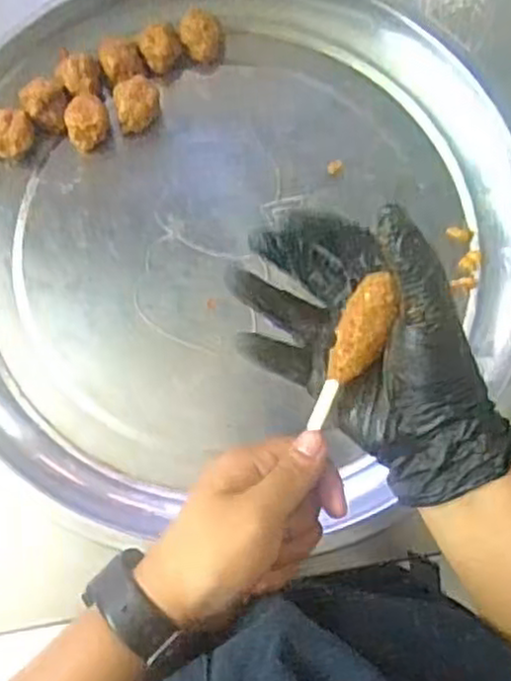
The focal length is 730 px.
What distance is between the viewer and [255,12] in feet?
2.081

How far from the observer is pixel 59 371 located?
55.6 centimetres

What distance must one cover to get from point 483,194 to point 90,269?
31.7 cm

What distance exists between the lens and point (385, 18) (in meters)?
0.620

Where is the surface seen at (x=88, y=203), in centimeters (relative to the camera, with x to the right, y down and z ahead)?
(-13.7, -11.2, 59.9)

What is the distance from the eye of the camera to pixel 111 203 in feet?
1.971

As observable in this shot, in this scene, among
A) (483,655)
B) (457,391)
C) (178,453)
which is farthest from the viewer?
(178,453)

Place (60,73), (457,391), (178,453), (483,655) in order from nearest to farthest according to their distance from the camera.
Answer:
(483,655), (457,391), (178,453), (60,73)

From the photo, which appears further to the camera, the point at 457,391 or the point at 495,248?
the point at 495,248

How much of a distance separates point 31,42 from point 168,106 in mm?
122

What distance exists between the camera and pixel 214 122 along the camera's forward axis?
0.624 meters

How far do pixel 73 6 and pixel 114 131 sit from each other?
0.344 feet

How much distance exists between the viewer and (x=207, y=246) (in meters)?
0.588

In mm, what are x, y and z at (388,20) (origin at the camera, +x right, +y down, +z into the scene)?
(109, -261, 620)

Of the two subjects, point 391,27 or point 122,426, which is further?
point 391,27

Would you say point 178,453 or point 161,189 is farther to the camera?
point 161,189

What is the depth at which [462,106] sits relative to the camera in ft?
1.973

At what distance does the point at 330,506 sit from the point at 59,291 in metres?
0.304

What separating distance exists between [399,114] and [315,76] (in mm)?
78

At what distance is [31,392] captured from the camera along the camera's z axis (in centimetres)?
54.9

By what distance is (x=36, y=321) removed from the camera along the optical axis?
1.839 ft

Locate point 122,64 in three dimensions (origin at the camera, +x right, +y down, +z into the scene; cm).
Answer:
(-11.0, -22.5, 60.8)
